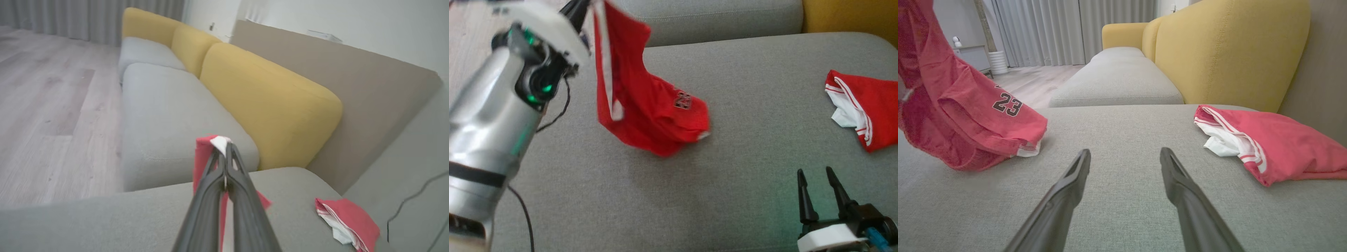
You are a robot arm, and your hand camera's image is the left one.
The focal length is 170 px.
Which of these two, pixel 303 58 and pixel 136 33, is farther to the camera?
pixel 136 33

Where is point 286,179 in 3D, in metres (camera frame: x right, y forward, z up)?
(0.224, 0.620, -0.167)

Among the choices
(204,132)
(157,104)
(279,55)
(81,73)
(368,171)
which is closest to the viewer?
(204,132)

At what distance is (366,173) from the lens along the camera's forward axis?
0.982 meters

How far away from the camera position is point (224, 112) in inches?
40.09

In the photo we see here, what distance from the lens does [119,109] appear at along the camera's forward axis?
133.2cm

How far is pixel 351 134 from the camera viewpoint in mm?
822

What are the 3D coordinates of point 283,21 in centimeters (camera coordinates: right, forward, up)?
(50.3, 142.2, 94.8)

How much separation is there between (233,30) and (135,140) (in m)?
1.571

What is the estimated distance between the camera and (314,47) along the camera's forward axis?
97.9cm

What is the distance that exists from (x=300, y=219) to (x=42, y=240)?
0.569 metres

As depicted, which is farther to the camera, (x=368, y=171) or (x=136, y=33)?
(x=136, y=33)

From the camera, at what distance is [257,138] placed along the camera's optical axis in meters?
0.923

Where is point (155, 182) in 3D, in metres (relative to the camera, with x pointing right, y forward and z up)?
(-0.242, 0.594, -0.170)

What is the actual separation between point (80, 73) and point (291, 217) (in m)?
2.203

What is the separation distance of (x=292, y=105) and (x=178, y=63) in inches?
54.18

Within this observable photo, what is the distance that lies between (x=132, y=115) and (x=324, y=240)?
82.3cm

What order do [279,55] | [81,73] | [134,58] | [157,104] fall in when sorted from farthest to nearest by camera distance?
[81,73] → [134,58] → [279,55] → [157,104]

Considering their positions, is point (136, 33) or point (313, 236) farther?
point (136, 33)

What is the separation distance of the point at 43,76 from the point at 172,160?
5.633 ft

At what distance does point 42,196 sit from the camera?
65.8cm

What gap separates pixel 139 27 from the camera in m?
2.306

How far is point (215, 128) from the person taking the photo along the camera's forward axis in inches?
31.73
